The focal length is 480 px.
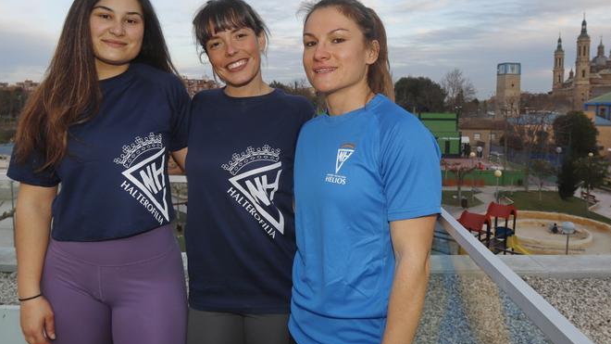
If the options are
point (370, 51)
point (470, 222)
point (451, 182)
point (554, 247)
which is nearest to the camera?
point (370, 51)

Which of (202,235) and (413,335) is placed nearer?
(413,335)

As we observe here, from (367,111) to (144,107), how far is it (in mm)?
782

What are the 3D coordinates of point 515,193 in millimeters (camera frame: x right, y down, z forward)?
(11358, 1138, 26497)

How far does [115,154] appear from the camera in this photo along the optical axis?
158cm

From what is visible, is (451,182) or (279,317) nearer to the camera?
(279,317)

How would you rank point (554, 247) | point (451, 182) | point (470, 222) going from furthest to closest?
1. point (451, 182)
2. point (554, 247)
3. point (470, 222)

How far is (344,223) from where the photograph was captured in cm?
135

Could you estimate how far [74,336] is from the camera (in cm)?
162

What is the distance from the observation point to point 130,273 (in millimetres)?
1611

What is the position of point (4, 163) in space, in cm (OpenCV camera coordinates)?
(-801, -23, 1278)

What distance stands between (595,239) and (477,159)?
71.3 feet

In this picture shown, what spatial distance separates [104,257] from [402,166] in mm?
1012

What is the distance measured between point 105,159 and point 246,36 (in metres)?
0.67

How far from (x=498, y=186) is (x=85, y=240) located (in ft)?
90.4

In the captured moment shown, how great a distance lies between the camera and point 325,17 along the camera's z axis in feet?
4.73

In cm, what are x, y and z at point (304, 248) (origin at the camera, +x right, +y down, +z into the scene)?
(0, 23, 149)

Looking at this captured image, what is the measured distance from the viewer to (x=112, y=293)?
1.60m

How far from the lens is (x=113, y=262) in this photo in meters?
1.59

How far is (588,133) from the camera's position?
4064cm

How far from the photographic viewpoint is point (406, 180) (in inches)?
48.4

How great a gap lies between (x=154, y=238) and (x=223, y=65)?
67 cm

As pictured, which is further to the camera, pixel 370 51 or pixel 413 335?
pixel 370 51
